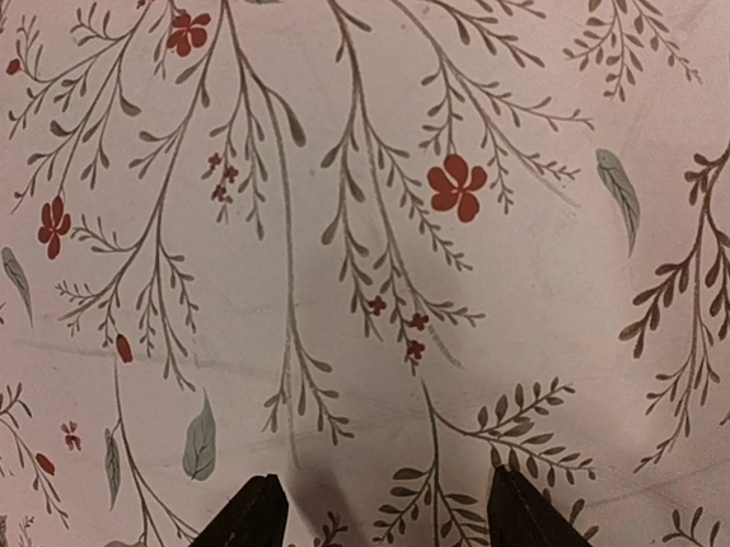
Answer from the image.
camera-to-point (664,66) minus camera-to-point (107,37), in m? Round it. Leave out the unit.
-0.03
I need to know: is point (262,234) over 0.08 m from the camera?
Yes
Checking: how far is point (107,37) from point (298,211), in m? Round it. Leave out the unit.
0.09
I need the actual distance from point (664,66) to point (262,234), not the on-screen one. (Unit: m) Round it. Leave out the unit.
0.11
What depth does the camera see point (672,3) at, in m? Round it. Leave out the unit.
0.08
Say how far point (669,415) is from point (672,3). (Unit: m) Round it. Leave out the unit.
0.11
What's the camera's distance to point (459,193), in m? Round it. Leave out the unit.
0.09
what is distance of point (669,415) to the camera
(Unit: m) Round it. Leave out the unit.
0.09
